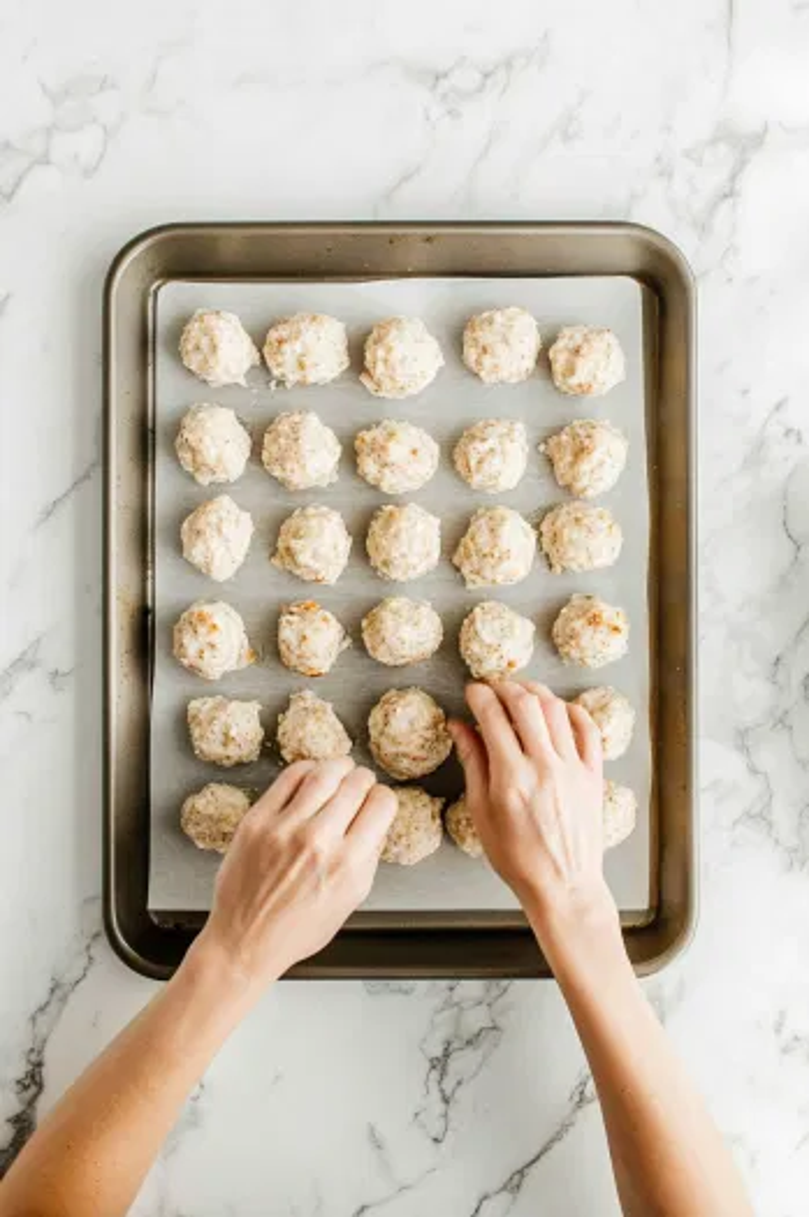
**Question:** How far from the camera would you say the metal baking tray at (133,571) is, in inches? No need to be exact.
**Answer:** 44

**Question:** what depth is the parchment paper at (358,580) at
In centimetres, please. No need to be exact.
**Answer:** 112

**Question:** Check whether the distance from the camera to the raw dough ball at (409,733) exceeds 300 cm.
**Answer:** no

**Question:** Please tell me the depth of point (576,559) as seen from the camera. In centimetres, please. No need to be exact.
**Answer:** 111

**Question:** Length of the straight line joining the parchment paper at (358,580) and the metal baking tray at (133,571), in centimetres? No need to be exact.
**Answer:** 13

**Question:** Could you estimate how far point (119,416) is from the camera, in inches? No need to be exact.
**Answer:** 44

